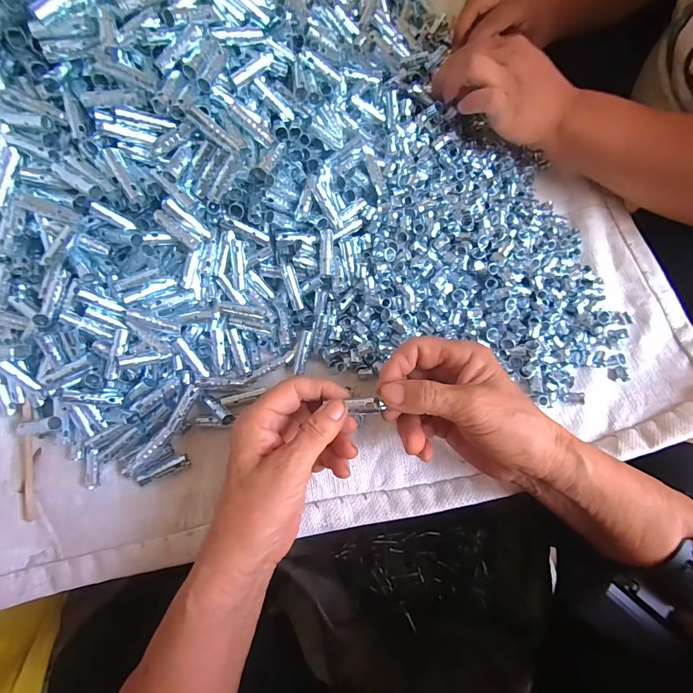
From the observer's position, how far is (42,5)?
0.766 feet

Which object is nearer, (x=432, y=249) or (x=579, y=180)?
(x=432, y=249)

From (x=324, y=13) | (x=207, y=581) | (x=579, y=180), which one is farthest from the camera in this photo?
(x=579, y=180)

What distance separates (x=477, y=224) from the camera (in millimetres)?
322

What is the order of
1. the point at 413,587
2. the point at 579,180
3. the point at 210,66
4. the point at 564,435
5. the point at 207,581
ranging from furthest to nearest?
1. the point at 413,587
2. the point at 579,180
3. the point at 210,66
4. the point at 564,435
5. the point at 207,581

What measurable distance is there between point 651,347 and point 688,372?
0.032m

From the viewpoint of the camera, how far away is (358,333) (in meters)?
0.316

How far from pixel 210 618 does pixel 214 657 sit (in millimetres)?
28

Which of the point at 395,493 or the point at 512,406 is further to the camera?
the point at 395,493

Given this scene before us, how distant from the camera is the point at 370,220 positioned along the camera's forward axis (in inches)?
12.65

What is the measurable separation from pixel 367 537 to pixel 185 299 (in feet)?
1.571

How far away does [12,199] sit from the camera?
262 mm

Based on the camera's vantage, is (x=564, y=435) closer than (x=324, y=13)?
Yes

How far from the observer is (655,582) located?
23.3cm

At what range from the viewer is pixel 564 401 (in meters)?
0.320

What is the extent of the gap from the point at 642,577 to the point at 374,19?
547mm

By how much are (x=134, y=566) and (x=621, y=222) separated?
53.9 centimetres

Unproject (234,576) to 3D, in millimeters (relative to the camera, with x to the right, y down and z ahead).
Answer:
(-63, 130, 211)

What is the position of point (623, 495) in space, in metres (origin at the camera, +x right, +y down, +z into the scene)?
(0.169, 0.091, 0.228)

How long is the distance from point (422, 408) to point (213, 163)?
0.229 meters

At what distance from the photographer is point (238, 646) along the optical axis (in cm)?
22.7

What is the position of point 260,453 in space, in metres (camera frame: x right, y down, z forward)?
(-0.053, 0.066, 0.229)

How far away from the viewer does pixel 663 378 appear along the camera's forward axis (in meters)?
0.324
